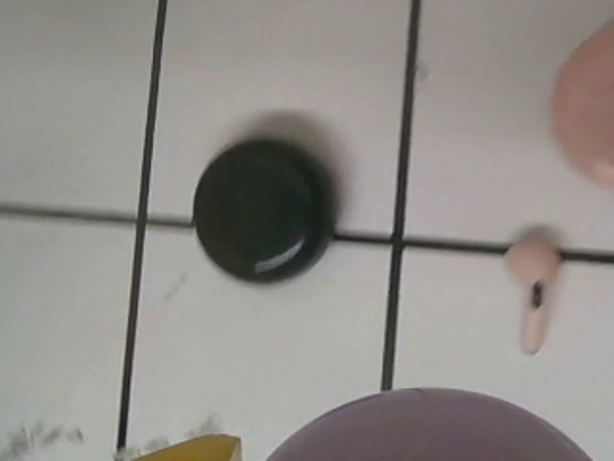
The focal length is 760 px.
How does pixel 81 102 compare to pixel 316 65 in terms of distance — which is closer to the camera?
pixel 316 65

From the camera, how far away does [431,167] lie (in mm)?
240

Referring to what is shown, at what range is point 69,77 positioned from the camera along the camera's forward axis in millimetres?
305

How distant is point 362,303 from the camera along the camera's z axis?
24.9 centimetres

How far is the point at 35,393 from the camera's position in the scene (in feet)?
1.004

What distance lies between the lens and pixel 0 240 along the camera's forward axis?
31.7cm

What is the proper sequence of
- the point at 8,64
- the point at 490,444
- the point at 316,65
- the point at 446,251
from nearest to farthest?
the point at 490,444
the point at 446,251
the point at 316,65
the point at 8,64

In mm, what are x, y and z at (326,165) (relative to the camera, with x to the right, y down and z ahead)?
(7, -22, 256)

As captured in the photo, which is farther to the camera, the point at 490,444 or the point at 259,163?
the point at 259,163

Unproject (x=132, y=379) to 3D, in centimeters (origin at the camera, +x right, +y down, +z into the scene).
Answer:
(-6.2, 5.4, 28.7)

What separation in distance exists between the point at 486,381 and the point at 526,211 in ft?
0.177

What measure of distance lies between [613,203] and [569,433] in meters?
0.070

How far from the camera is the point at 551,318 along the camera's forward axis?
0.729 feet

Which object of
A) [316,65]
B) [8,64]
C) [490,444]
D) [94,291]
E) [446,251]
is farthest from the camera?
[8,64]

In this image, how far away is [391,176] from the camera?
0.246 meters

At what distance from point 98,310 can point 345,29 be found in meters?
0.138

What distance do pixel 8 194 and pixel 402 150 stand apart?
16.5 cm

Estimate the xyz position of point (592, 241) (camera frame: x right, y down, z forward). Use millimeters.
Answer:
(85, 4, 218)

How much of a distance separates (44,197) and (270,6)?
0.117 m

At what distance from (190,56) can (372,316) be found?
117 mm

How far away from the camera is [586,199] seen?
21.9 centimetres

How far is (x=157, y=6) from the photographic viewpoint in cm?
28.9

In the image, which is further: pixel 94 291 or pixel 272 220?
pixel 94 291
